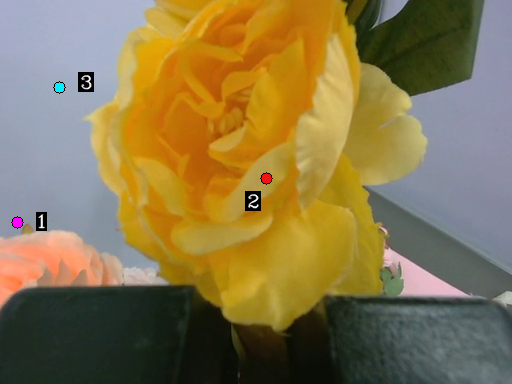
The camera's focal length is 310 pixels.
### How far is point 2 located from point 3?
0.483 m.

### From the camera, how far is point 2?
0.063 m.

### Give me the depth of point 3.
0.429 m.

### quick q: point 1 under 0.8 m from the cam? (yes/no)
Yes.

